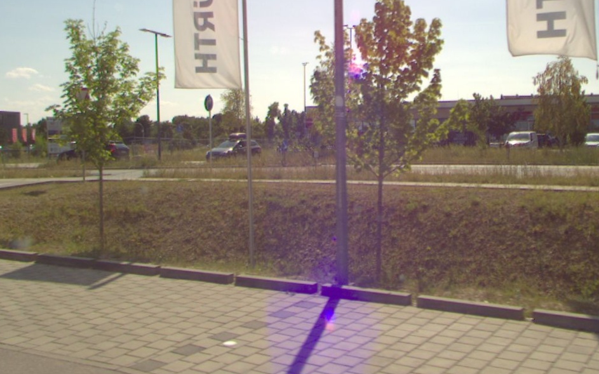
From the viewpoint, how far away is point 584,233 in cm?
1132

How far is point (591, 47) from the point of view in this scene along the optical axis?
9.51m

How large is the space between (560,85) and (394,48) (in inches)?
1169

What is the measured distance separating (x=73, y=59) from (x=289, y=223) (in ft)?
19.6

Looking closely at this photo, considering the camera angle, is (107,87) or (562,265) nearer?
(562,265)

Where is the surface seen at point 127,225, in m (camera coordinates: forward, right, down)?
(16.57, -4.44, 0.93)

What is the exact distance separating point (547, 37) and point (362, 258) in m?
5.70

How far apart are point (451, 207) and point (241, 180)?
7.08m

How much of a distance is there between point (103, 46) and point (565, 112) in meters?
29.9

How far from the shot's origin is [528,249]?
37.7ft

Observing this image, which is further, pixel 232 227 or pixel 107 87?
pixel 232 227

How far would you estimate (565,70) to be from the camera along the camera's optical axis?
3643cm

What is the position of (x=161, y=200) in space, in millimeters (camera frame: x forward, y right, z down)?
(17225, -3730, 348)

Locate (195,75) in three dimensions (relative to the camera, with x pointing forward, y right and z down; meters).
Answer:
(13.26, -2.19, -2.28)

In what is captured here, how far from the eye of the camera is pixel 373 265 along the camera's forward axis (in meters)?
12.7

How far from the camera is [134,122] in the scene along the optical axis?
1424 centimetres

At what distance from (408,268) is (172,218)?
6.75 metres

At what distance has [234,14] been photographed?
43.1 feet

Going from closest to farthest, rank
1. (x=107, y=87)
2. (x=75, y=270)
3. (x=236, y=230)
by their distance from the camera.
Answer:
(x=75, y=270)
(x=107, y=87)
(x=236, y=230)

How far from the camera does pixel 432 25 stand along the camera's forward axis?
1002cm

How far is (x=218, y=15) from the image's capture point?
13130mm

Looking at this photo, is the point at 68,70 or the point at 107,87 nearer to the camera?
the point at 107,87

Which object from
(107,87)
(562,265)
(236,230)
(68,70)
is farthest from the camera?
(236,230)
